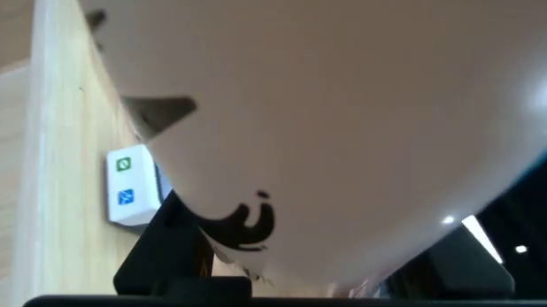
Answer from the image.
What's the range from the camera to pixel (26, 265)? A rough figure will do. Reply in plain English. Looks like 232mm.
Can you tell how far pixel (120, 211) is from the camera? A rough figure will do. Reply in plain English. 328mm or so.
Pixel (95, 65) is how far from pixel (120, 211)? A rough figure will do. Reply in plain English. It comes to 246mm.
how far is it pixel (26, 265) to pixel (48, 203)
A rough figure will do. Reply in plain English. It comes to 57mm.
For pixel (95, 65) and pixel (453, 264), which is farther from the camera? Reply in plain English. Pixel (95, 65) is deeper.
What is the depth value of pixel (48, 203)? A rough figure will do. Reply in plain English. 267mm from the camera.
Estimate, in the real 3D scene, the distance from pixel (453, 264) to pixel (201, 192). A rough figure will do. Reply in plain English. Somewhere around 60mm.
